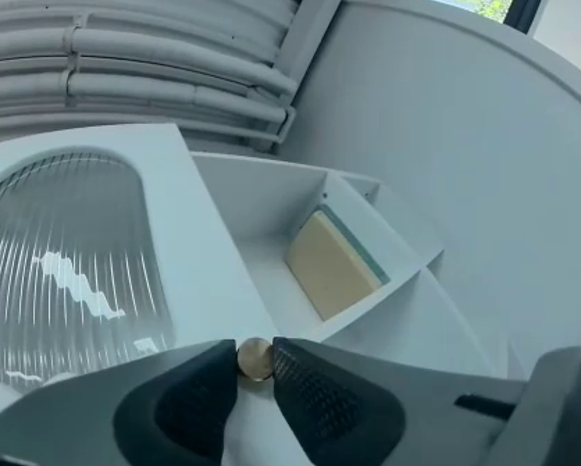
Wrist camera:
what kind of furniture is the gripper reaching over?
it's over a white cabinet with open compartments.

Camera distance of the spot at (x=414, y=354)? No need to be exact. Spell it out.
forty-two centimetres

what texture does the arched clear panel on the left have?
ribbed, with vertical ridges

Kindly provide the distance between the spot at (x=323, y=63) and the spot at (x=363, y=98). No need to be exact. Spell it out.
forty-one centimetres

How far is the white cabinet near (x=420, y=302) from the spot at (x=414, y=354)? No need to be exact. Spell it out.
thirteen centimetres

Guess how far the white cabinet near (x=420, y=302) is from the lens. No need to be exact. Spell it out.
forty-two centimetres

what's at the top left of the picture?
a row of pale horizontal pipes or bars

